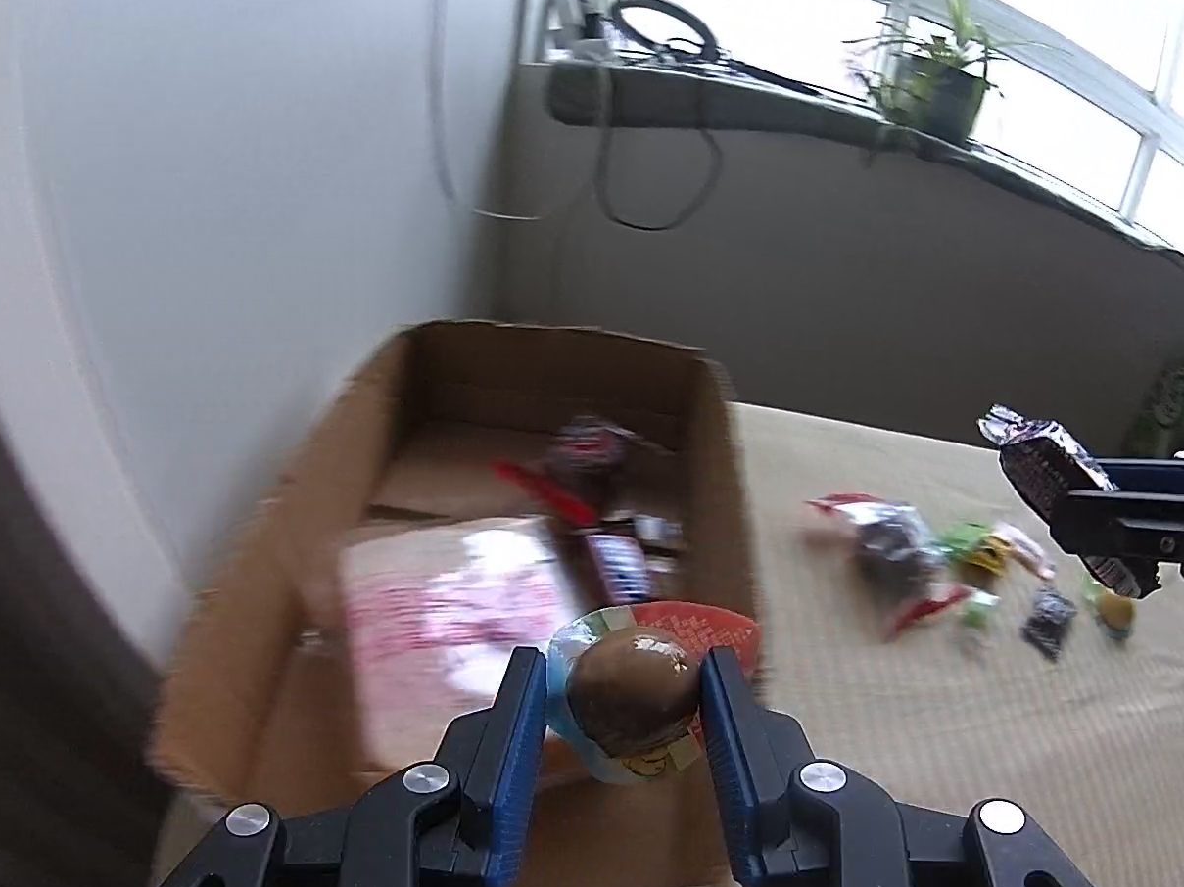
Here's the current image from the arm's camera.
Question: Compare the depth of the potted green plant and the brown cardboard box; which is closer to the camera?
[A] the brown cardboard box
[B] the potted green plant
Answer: A

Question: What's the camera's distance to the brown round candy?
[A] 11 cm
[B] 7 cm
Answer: A

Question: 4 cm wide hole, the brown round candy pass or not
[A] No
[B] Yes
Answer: B

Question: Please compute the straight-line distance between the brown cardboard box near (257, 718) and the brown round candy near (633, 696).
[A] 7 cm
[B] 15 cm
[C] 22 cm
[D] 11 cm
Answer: B

